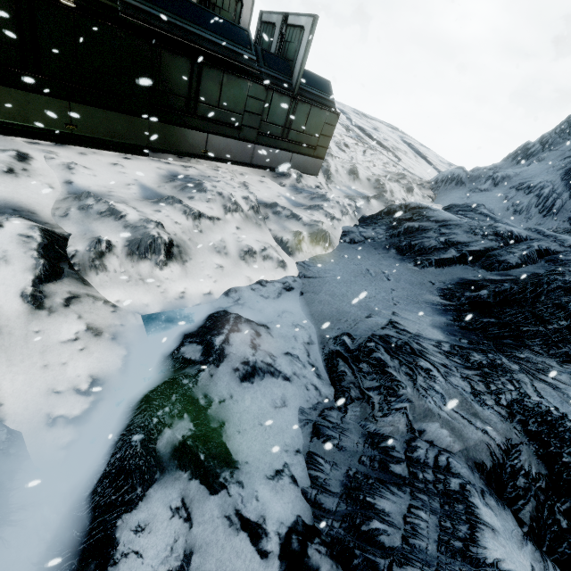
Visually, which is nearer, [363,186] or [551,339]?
[551,339]

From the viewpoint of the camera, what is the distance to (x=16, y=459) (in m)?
2.98

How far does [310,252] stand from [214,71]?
5.94 metres

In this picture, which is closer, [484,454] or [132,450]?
[132,450]

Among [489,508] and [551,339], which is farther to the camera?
[551,339]

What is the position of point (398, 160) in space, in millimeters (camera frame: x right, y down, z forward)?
(11242, -12486, 28438)

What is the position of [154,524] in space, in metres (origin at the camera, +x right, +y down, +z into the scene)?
(-1.17, 2.13, 2.55)

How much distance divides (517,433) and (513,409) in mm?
296

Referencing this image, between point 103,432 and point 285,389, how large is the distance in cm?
242

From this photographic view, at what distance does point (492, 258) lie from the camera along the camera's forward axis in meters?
8.56

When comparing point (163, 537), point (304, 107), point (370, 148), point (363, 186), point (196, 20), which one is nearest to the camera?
point (163, 537)

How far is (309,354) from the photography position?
523 centimetres

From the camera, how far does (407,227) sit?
981 cm

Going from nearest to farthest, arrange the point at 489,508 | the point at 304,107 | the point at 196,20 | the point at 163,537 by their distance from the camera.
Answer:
the point at 163,537, the point at 489,508, the point at 196,20, the point at 304,107

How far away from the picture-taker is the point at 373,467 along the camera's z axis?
341 cm

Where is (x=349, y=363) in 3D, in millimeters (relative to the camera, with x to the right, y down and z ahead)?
(1098, 1344, 4914)

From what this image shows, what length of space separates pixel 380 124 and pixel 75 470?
5380 cm

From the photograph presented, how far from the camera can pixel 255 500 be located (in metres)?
2.99

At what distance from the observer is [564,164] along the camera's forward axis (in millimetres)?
18734

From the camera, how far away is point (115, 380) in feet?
12.9

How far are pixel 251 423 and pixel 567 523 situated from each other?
359cm

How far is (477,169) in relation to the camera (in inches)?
1000

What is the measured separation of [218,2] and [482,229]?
36.7 feet
